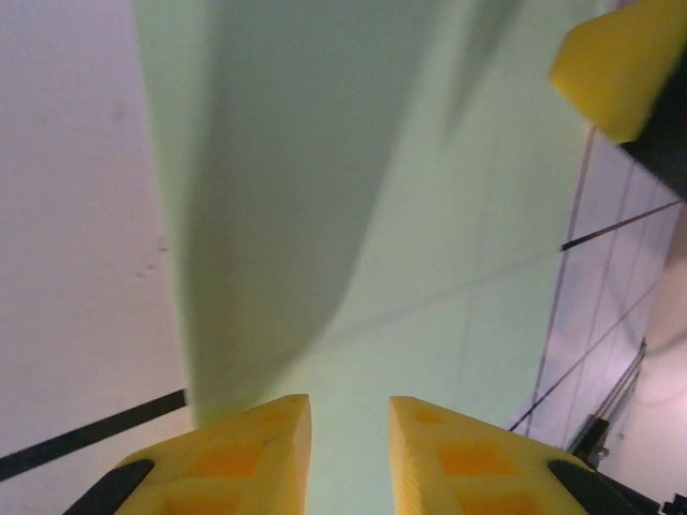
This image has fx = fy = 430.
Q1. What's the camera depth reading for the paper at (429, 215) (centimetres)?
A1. 12.2cm

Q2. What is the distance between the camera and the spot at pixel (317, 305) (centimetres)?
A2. 9.9cm

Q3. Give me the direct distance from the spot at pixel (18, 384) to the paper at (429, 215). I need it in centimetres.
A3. 9.9cm

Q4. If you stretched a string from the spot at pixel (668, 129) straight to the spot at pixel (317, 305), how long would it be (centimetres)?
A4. 8.3cm

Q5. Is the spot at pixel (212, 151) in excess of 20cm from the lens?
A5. No

